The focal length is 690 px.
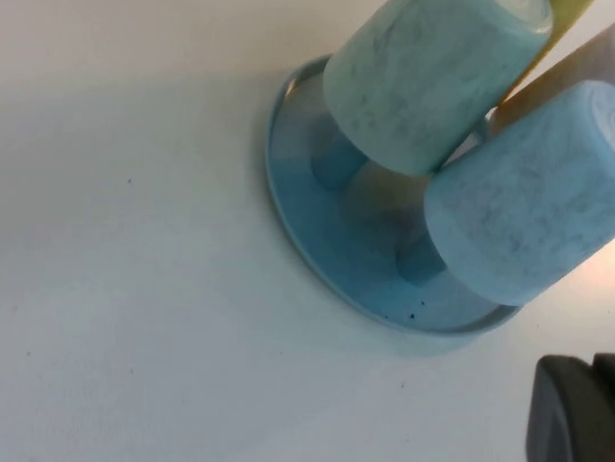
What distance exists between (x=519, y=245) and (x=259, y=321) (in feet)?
0.432

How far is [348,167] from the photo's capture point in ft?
1.264

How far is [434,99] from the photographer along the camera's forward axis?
310 mm

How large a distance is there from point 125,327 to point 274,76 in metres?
0.199

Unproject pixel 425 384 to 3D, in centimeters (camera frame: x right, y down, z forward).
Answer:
(6.3, 8.3, 37.1)

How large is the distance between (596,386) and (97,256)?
27.4cm

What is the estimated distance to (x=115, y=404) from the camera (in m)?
0.300

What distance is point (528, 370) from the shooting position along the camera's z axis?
0.408m

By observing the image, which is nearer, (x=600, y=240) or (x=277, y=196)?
(x=600, y=240)

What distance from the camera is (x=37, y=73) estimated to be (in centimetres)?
36.7

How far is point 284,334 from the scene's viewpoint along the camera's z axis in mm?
350

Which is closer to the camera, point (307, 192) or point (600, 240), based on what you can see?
point (600, 240)

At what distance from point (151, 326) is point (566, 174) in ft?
0.635

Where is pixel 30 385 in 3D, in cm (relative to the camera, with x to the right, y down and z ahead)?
(-11.5, 6.4, 29.0)

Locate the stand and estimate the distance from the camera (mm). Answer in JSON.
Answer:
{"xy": [331, 236], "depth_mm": 383}

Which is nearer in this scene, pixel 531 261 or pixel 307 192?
pixel 531 261

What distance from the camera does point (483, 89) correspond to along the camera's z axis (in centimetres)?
30.5

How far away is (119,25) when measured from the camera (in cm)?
40.7
